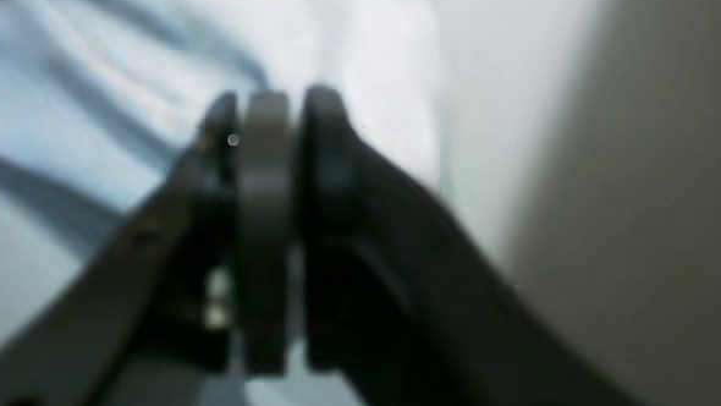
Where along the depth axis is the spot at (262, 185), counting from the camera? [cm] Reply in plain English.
From the viewpoint of this photo, the spot at (262, 185) is 9.3 cm away.
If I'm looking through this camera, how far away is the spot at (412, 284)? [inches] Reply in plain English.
From where the picture was taken, the spot at (412, 284) is about 3.0 in away.
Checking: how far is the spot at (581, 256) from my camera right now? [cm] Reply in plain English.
Looking through the camera, the spot at (581, 256) is about 24.4 cm away.
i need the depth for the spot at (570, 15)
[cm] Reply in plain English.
The spot at (570, 15) sits 25.0 cm from the camera.
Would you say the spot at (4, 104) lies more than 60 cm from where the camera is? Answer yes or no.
No
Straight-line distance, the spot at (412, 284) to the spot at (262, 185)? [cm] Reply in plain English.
The 3D distance between the spot at (412, 284) and the spot at (262, 185) comes to 2.8 cm.
